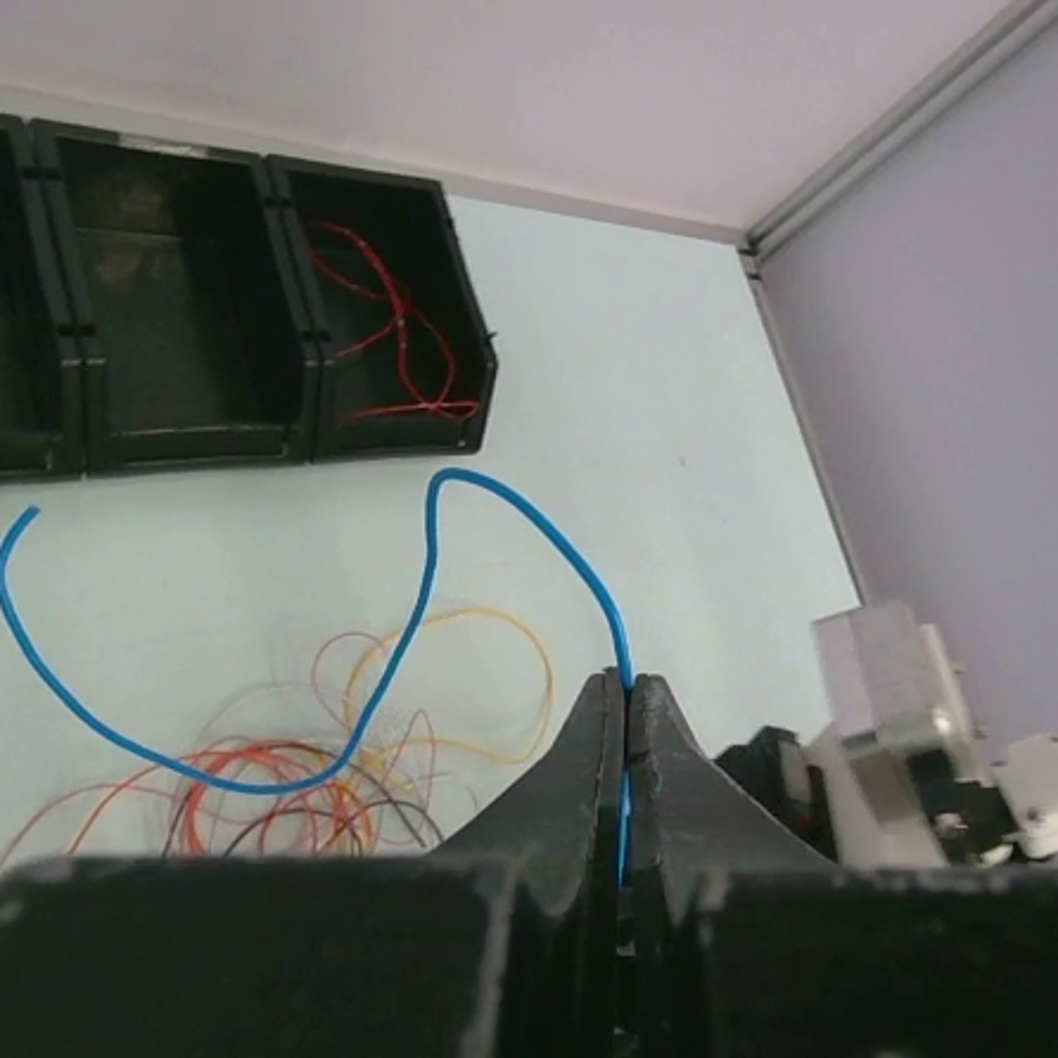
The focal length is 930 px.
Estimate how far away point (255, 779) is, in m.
0.509
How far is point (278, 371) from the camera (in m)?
0.556
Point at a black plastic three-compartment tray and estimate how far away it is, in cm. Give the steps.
Pixel: (205, 333)
Edge pixels: (182, 145), (182, 463)
Size in the image = 463 - 145 = 318 px
Actual size: about 18.1 cm
Depth = focal length * actual size / size in the image = 930 * 18.1 / 318 = 52.9 cm
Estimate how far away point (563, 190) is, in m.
0.850
